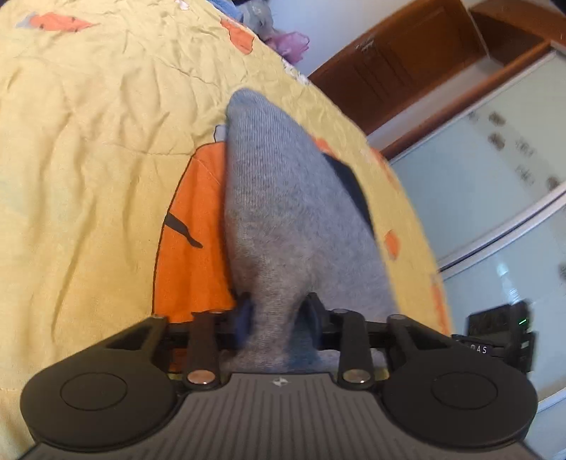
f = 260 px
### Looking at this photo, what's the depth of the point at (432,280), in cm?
60.0 centimetres

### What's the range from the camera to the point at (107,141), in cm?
13.8 centimetres

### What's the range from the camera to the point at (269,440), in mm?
41 millimetres

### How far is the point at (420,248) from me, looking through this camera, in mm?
647 millimetres

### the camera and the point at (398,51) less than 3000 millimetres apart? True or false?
True

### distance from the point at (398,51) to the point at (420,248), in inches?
85.2 inches

